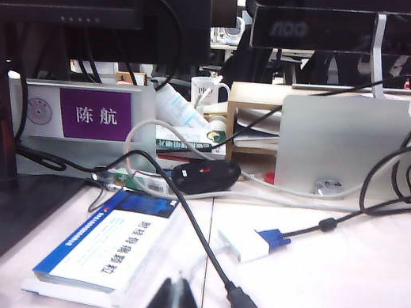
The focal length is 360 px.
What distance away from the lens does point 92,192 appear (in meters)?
0.568

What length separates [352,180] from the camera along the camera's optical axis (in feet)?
1.874

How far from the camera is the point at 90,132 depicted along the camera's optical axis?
55.9 centimetres

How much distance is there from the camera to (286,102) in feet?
1.759

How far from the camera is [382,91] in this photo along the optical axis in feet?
2.062

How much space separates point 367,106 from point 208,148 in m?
0.254

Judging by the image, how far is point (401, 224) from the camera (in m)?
0.511

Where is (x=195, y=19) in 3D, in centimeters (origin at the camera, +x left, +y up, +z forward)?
(1.6, 22.2, 58.9)

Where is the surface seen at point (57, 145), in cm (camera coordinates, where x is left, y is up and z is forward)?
(23.9, 1.4, 58.7)

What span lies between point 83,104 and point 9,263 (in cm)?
24.1

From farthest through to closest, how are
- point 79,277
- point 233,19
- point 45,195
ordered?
point 233,19
point 45,195
point 79,277

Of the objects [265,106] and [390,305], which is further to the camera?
[265,106]

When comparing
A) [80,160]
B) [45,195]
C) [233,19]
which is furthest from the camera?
[233,19]

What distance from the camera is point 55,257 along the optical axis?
0.378 m

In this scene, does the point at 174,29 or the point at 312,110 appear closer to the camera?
the point at 312,110

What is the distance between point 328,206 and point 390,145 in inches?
5.12

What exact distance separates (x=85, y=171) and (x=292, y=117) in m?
0.335

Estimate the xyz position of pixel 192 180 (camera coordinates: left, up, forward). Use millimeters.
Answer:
(21, -42, 555)

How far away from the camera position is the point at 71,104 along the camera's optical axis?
544 mm

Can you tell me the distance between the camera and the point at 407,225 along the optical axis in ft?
1.662

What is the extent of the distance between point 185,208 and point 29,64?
35.9 centimetres

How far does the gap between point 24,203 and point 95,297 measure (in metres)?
0.236

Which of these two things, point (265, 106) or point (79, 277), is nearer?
point (79, 277)
